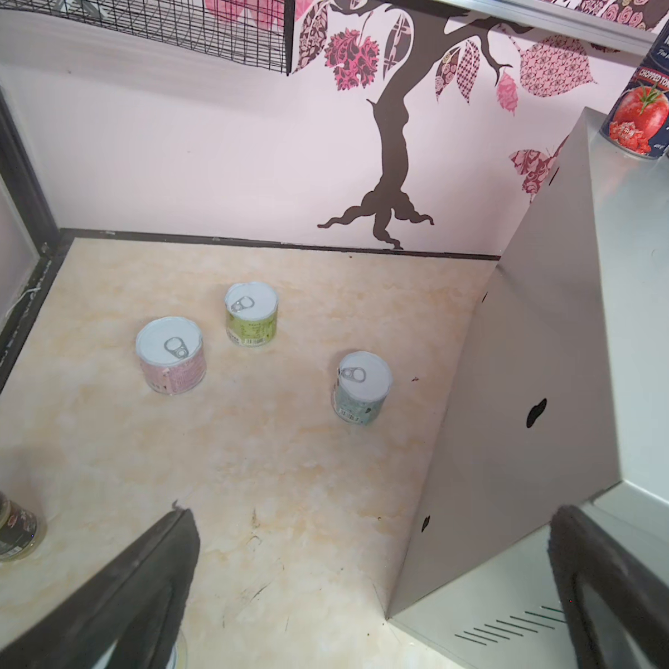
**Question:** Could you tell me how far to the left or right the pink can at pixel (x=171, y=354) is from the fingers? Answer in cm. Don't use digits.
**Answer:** left twenty-four centimetres

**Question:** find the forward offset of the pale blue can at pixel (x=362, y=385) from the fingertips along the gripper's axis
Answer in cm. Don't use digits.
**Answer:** thirty-four centimetres

